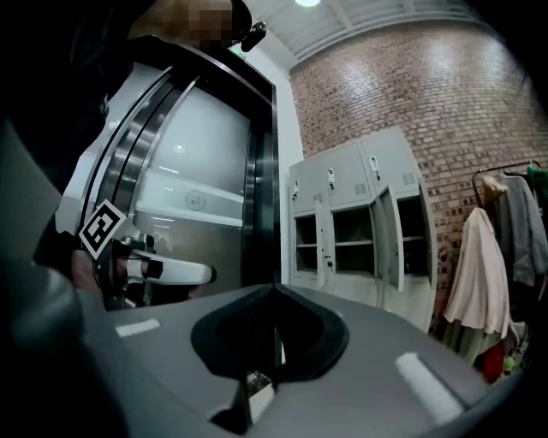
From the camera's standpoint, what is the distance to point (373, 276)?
0.61 m

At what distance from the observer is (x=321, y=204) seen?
876 millimetres

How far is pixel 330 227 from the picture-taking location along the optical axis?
0.81 metres

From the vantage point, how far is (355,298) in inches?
23.96

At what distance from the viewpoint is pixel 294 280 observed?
0.89 meters
